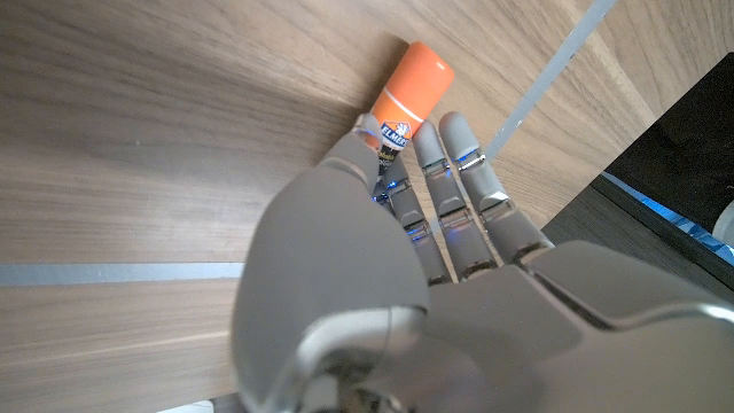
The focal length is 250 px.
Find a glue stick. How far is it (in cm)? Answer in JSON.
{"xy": [421, 78], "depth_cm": 12.2}
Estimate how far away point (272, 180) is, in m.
0.17
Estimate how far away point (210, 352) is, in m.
0.28
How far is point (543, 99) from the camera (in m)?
0.21
